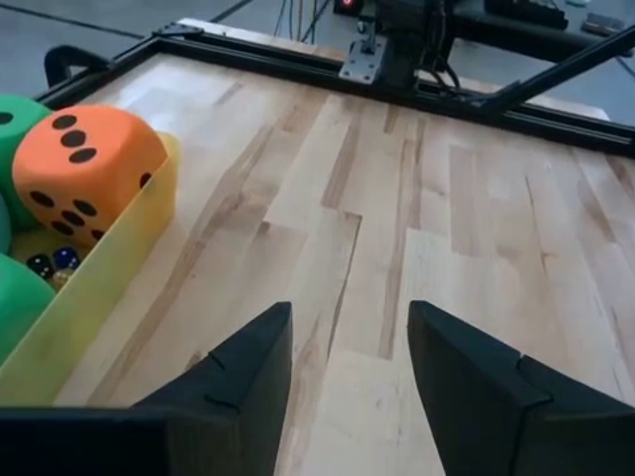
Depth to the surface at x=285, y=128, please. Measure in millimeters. Roughly 528 mm.
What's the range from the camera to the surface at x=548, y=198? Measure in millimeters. 491 mm, roughly.
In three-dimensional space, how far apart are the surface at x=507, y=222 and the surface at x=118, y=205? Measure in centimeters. Just about 36.6 cm.
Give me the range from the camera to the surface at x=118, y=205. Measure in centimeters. Its depth is about 29.5 cm.
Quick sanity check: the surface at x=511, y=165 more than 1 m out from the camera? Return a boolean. false
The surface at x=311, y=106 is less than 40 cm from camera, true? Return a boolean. false
